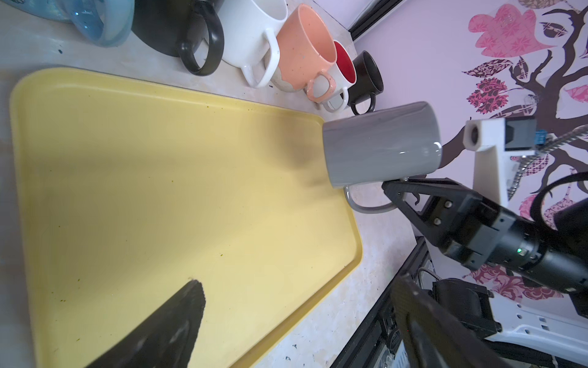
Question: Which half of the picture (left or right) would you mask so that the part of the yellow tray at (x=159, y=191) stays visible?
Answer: right

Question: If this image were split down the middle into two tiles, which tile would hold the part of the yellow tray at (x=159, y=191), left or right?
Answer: left

